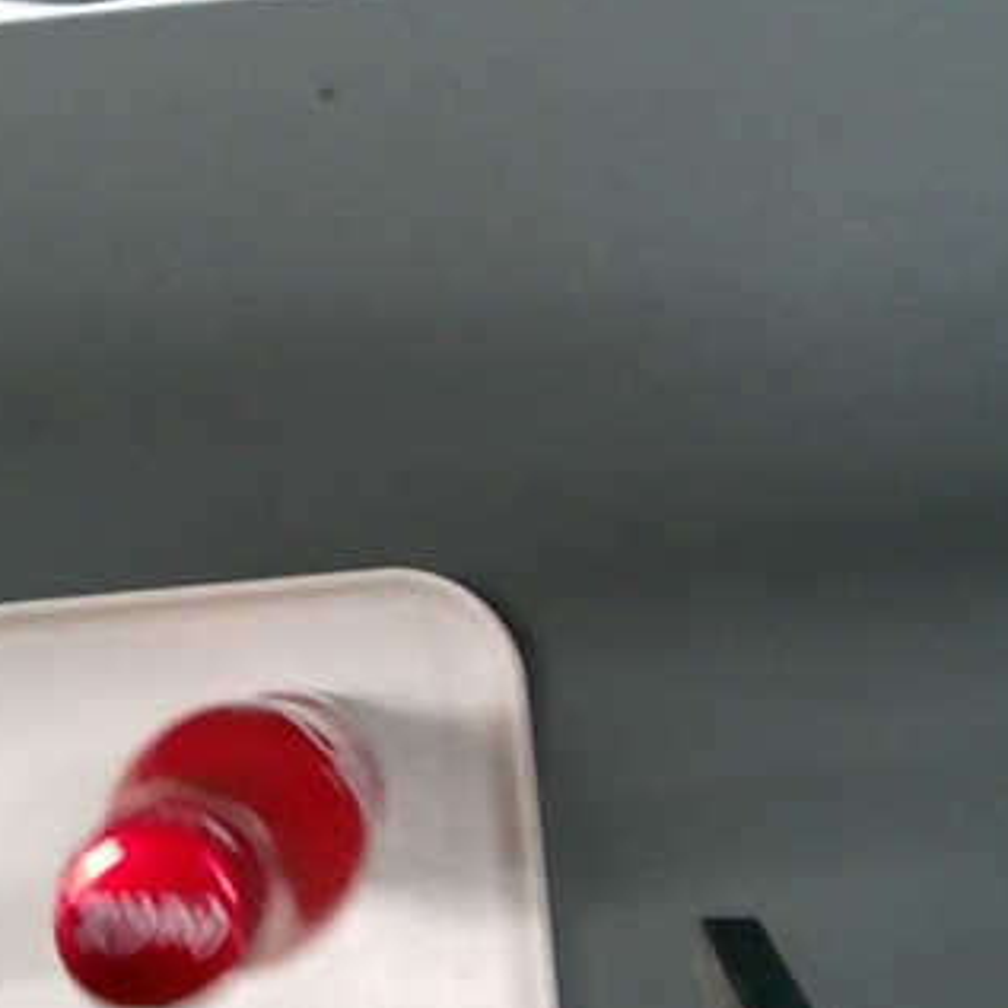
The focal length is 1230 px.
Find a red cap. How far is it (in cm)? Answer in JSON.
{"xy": [163, 895], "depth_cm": 19.0}
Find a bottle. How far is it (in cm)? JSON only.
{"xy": [233, 837], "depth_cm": 19.8}
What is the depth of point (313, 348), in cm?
35.9
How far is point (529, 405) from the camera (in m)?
0.36
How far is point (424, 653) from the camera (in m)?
0.35
